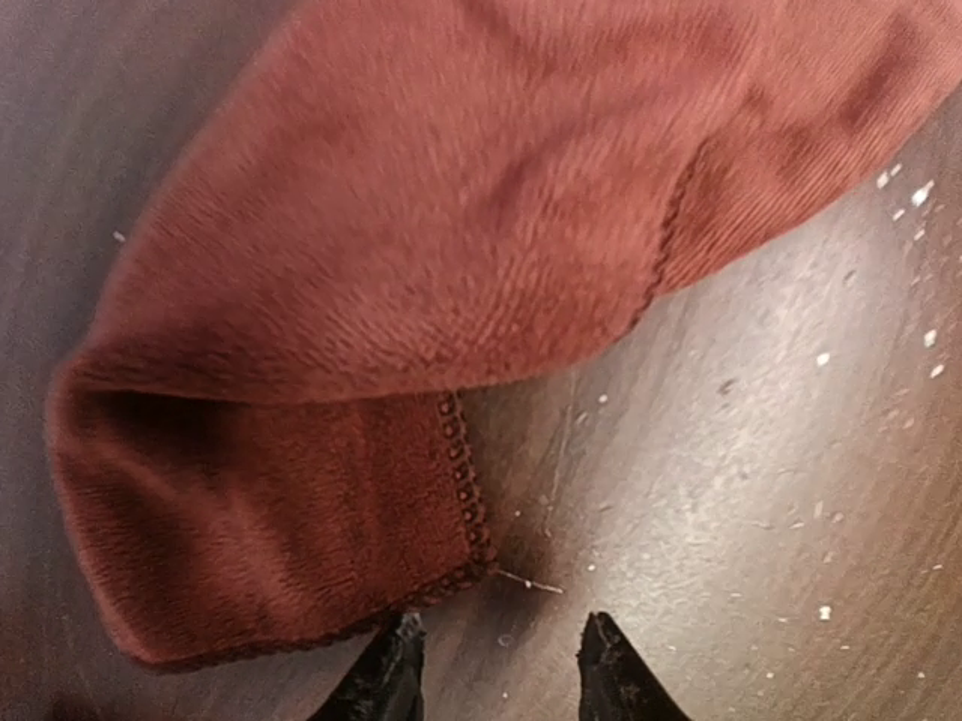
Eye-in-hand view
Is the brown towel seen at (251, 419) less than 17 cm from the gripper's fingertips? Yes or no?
yes
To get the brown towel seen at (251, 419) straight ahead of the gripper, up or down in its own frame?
up
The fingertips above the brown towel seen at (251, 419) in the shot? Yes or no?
no
